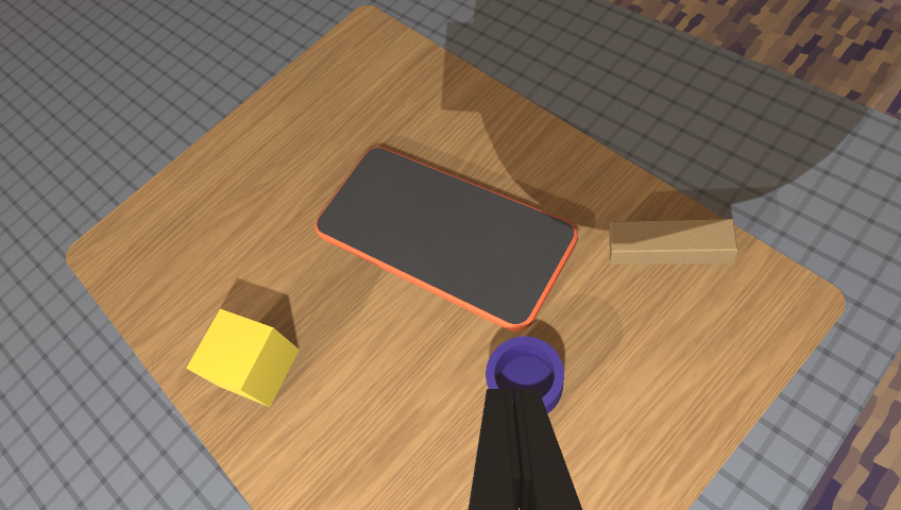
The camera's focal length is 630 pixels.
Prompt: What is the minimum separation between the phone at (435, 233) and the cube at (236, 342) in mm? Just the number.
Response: 69

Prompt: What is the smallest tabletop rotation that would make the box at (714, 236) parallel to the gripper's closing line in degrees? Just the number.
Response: 2

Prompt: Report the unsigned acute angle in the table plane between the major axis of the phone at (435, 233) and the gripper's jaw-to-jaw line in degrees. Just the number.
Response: 29

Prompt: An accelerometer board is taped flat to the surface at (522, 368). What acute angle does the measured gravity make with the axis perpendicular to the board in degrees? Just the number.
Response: 0

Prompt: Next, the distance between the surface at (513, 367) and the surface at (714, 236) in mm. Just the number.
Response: 134

